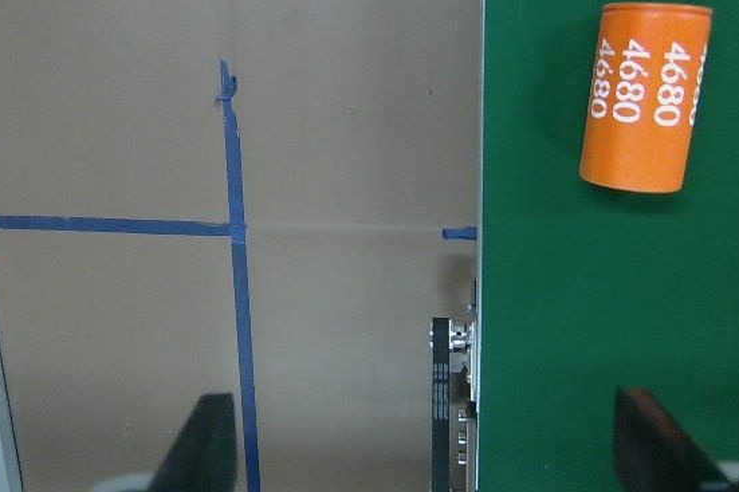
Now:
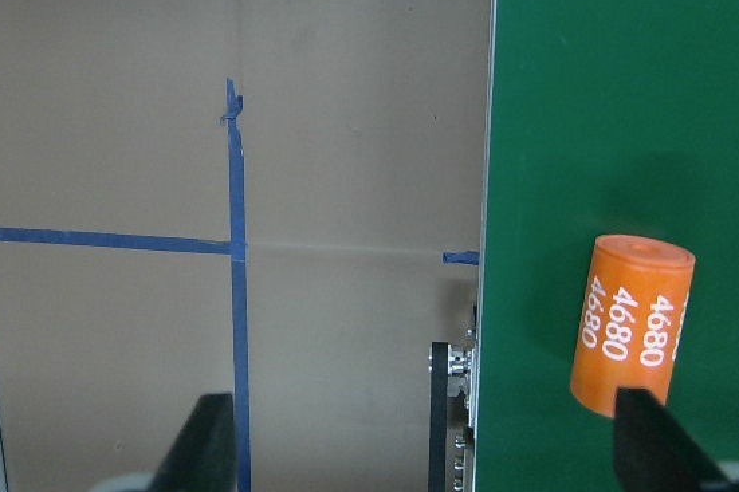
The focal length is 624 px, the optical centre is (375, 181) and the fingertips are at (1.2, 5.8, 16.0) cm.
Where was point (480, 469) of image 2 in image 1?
[483, 450]
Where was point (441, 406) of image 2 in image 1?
[444, 382]
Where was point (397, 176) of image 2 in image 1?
[394, 152]
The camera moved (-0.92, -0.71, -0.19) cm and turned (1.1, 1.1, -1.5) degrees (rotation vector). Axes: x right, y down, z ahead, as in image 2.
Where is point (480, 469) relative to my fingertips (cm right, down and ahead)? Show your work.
Match in image 1: (483, 450)
Lens distortion: small
With the camera's turn undone = (483, 450) rotated by (-1.1, -1.1, 1.5) degrees = (464, 466)
Disparity in x = 464 - 480 = -16 px
Pixels from centre = 464 - 375 = 89 px
Depth = (focal length × move right - pixels from centre × move ahead) / disparity = (624 × (-0.92) - 89 × (-0.19)) / (-16) = (-574.08 - (-16.91)) / (-16) = -557.17 / (-16) = 34.8 cm
Right of the camera = (x - centre x) × depth / focal length = (480 - 375) × 34.8 / 624 = 5.9 cm
Down from the camera = (y - centre y) × depth / focal length = (469 - 181) × 34.8 / 624 = 16.1 cm
From the fingertips = (right, down, depth) - fingertips = (5.9, 16.1, 34.8) - (1.2, 5.8, 16.0) = (4.7, 10.3, 18.8) cm
If I closed now, would that point be between the fingertips? no
